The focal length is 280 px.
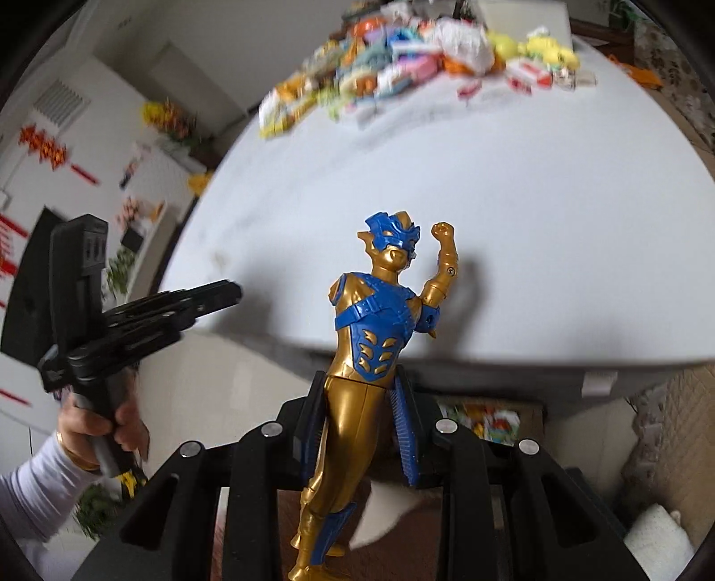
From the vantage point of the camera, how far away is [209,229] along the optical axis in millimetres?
358

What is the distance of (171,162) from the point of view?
2.005 meters

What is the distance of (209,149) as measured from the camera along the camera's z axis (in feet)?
7.215

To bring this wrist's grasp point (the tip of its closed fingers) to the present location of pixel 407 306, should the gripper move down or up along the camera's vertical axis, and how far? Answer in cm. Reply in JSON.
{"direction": "up", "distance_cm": 3.8}

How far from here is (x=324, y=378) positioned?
11.0 cm

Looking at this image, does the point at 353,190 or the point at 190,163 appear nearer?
the point at 353,190

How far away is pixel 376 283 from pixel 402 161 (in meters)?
0.172

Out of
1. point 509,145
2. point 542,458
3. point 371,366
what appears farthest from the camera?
point 509,145

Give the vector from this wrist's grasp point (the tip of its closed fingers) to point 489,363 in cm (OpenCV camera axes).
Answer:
(7.2, -0.6, 1.3)

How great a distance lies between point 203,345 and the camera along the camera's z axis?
58.55 inches

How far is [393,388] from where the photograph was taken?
109 millimetres

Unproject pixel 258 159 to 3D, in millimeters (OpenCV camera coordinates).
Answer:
(-168, -247, 379)

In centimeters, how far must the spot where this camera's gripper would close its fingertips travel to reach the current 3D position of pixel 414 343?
4.9

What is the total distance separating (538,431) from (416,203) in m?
0.452

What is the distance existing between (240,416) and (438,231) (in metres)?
1.337

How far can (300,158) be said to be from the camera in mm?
312

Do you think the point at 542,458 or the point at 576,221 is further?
the point at 576,221

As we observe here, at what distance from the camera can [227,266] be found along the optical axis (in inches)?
11.42

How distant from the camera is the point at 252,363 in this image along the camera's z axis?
1248mm

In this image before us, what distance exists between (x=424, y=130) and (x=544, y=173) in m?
0.131

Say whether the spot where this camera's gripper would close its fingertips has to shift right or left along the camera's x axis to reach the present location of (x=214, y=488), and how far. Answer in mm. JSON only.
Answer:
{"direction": "left", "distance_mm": 43}

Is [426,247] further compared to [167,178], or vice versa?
[167,178]

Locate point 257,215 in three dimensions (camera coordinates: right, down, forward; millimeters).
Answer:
(-125, -115, 302)

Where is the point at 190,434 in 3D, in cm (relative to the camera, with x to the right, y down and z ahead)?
(-102.3, 74.6, 130.0)

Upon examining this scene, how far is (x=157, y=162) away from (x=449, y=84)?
291.2cm

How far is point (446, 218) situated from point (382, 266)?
9.4 centimetres

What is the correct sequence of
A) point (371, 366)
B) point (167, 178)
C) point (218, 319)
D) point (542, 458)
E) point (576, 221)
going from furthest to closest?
point (167, 178)
point (218, 319)
point (576, 221)
point (371, 366)
point (542, 458)
